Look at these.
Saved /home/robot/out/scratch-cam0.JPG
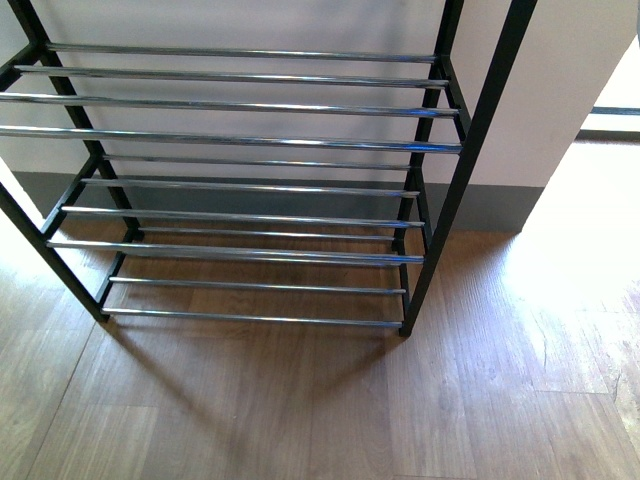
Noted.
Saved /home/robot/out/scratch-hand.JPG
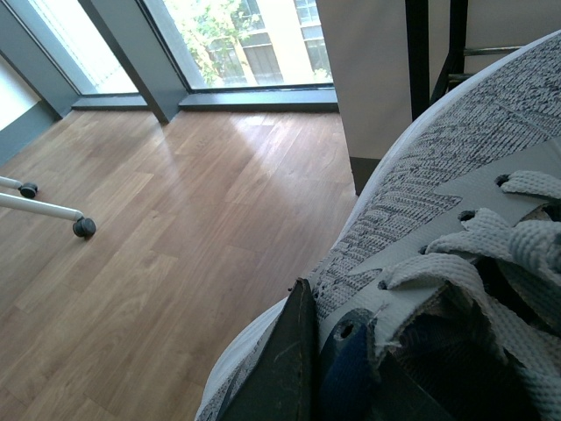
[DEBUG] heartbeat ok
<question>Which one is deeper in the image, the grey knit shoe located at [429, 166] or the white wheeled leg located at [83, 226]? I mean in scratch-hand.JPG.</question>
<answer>the white wheeled leg</answer>
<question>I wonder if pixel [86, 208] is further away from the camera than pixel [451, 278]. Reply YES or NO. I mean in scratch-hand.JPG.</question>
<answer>YES</answer>
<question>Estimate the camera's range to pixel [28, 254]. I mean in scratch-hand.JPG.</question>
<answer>122.7 centimetres</answer>
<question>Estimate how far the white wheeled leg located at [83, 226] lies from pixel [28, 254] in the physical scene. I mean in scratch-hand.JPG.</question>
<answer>29.0 centimetres</answer>
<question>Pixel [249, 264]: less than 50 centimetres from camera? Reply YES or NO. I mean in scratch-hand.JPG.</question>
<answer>NO</answer>
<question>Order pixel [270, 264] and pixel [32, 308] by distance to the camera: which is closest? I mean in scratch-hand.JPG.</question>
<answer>pixel [270, 264]</answer>
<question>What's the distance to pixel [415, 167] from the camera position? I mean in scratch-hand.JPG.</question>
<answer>11.0 centimetres</answer>
